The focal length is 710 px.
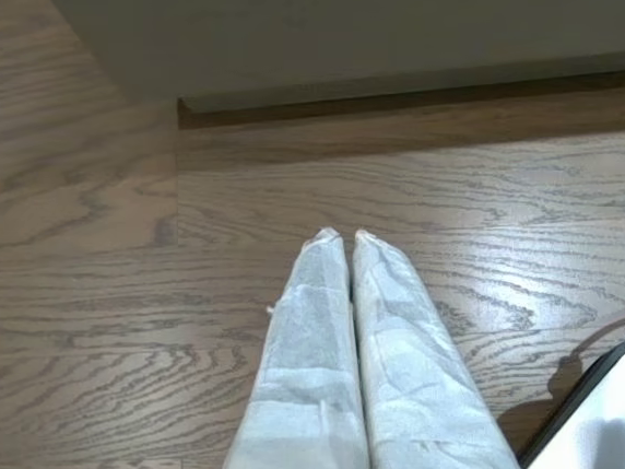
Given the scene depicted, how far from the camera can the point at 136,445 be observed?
83.0 centimetres

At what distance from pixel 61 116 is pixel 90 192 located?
119 mm

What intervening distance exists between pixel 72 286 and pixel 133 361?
0.418ft

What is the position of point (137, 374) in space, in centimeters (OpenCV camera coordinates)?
(-21.5, 17.2, 85.5)

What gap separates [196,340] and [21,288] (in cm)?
24.2

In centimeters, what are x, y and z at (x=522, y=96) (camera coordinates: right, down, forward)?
(26.0, -16.8, 91.1)

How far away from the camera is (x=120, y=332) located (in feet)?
2.856

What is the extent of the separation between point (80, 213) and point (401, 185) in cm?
41.3

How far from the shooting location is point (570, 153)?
887 millimetres

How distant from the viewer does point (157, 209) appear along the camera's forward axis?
0.911 meters

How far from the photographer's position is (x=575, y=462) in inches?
22.16

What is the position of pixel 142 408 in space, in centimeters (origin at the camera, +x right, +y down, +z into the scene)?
(-20.6, 21.2, 84.2)

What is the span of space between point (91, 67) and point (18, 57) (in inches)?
4.32

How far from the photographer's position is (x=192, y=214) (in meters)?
0.905

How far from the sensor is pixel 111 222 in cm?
91.2

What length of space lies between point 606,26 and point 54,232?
0.690 metres

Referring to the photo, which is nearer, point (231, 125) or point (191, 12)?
point (191, 12)

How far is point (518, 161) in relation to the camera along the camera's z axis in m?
0.889

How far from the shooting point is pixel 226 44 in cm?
75.0
